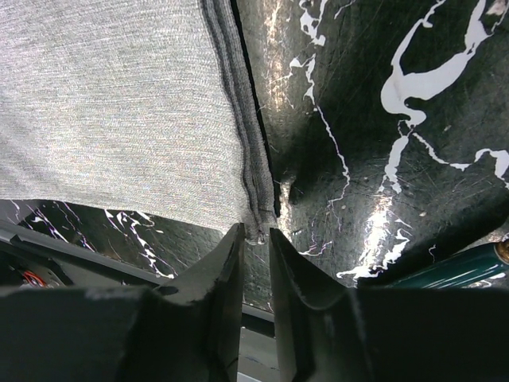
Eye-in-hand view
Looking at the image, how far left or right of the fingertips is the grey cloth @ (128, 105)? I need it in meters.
Left 0.058 meters
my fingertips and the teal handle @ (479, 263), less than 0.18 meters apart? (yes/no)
Yes
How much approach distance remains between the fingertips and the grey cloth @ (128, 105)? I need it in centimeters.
4.3 centimeters
